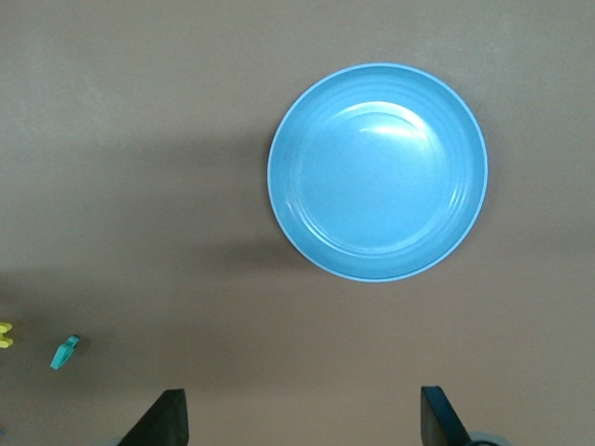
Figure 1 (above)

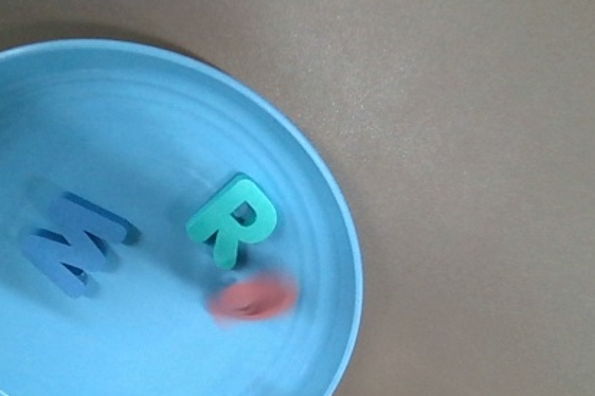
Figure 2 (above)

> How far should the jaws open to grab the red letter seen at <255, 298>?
approx. 0.018 m
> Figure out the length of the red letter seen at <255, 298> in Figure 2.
approx. 0.035 m
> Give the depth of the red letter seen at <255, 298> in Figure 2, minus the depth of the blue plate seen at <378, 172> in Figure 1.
-0.140 m
